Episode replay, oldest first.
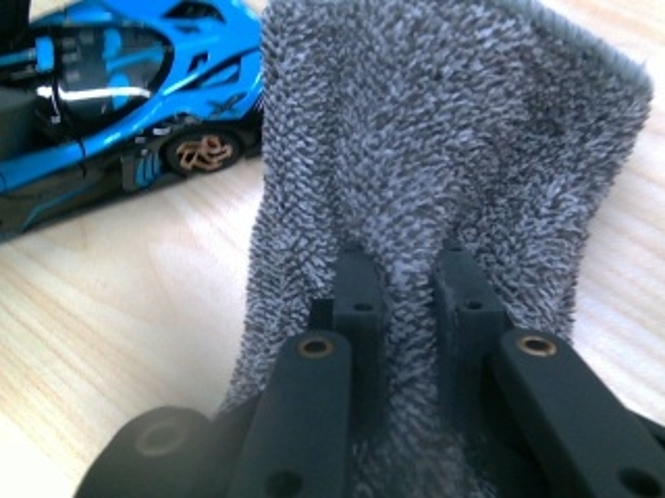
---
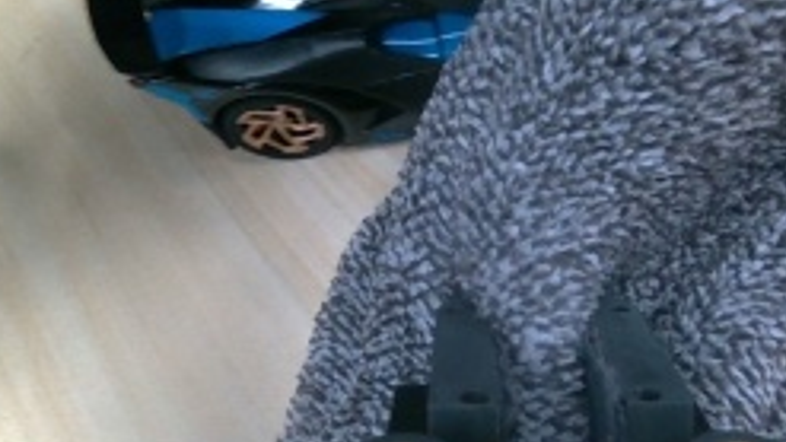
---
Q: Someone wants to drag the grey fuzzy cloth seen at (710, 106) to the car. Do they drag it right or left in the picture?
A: Left.
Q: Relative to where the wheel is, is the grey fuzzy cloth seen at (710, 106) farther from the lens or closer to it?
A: Closer.
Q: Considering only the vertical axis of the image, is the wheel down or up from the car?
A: Down.
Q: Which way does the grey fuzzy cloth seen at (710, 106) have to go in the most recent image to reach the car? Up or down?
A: Up.
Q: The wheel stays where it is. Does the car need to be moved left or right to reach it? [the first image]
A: Right.
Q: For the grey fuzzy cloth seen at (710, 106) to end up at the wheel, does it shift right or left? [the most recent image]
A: Left.
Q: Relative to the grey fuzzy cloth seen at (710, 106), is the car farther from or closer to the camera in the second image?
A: Farther.
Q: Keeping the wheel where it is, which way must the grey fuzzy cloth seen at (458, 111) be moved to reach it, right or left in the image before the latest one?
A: Left.
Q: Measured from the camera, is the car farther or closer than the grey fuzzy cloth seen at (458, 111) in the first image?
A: Farther.
